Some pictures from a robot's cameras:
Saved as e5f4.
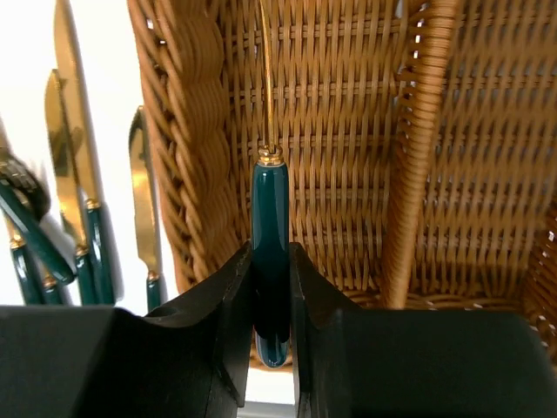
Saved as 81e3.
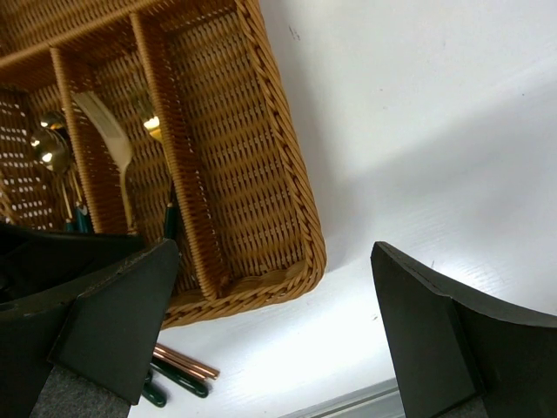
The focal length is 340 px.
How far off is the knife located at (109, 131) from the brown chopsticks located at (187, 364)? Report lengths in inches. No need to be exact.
10

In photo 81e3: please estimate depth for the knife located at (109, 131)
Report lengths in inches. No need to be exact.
13

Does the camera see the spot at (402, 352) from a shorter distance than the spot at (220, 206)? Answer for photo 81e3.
yes

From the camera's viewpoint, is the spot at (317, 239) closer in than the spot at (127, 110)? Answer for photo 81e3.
yes

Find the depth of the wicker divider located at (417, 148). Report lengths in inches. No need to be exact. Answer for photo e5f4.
5

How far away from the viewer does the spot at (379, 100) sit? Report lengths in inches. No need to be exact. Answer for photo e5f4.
7

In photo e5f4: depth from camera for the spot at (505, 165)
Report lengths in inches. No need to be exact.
7

